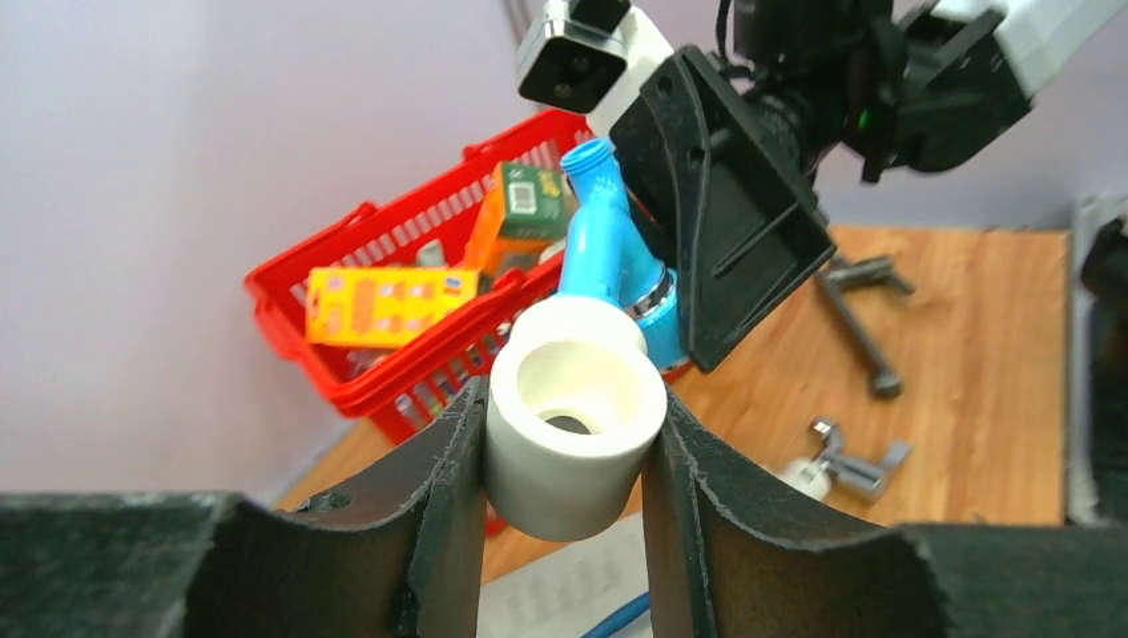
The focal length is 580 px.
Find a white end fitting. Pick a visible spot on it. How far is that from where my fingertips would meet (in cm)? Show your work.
Where the fingertips would meet: pixel (569, 392), depth ≈ 14.9 cm
White end fitting: pixel (573, 375), depth ≈ 11.8 cm
Forward = object depth - fingertip depth = 11.8 - 14.9 = -3.1 cm
Right of the fingertips ≈ 0.1 cm
Down from the fingertips ≈ -0.7 cm
Total distance = sqrt(forward^2 + right^2 + down^2) = sqrt((-3.1)^2 + 0.1^2 + (-0.7)^2) = 3.2 cm
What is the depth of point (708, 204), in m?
0.21
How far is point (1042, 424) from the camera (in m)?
0.47
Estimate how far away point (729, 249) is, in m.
0.21
